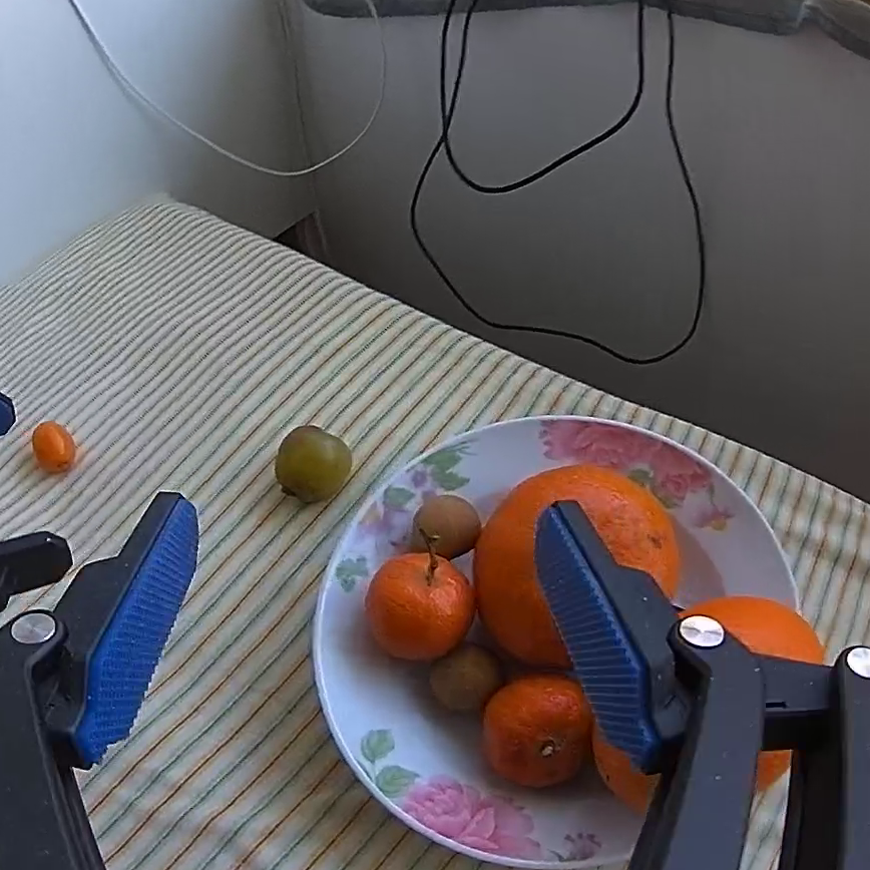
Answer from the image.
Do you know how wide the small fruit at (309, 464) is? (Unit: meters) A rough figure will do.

Somewhere near 0.03 meters.

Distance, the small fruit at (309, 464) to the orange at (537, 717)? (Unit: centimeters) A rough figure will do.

Close to 14 centimeters.

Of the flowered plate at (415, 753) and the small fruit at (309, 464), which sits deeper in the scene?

The small fruit, it's more distant.

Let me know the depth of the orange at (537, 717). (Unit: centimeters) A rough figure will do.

The camera is 16 centimeters from the orange at (537, 717).

